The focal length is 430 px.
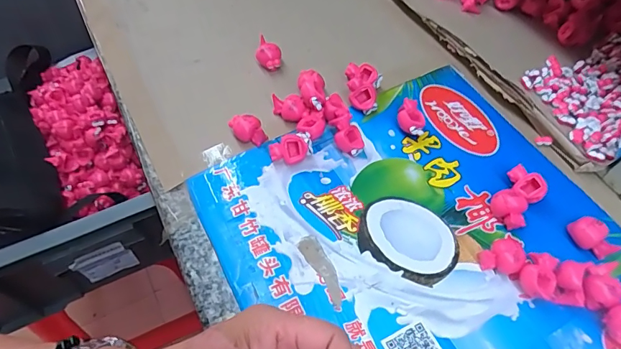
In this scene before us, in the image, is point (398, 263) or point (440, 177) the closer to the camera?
point (398, 263)

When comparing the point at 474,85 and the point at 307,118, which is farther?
the point at 474,85

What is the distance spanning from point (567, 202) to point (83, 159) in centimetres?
54.7

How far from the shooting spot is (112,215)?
1.482ft

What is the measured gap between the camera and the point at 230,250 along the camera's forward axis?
1.103 feet

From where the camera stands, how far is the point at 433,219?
35.2 cm

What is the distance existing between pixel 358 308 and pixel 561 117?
0.26 meters

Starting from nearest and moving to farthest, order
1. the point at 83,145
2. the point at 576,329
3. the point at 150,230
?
the point at 576,329 < the point at 150,230 < the point at 83,145

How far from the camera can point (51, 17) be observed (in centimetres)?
70.5

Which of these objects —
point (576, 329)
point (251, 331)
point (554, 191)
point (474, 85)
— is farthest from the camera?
point (474, 85)

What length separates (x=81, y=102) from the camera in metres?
0.56

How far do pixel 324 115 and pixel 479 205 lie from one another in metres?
0.15

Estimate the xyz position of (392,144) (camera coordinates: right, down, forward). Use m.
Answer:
(0.076, -0.028, 0.394)

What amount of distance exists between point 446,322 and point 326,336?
121 mm

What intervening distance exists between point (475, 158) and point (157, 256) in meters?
0.40

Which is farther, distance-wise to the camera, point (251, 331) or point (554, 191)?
point (554, 191)

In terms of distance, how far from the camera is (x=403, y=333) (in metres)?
0.30

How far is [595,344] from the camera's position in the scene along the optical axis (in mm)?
297

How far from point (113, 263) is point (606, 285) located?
19.57 inches

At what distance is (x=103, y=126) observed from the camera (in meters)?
0.55

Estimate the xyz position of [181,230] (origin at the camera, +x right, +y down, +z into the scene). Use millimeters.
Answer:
(-107, 47, 353)

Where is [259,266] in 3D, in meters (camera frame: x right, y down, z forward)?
(-0.039, 0.070, 0.326)

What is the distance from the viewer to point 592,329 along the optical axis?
0.30 meters
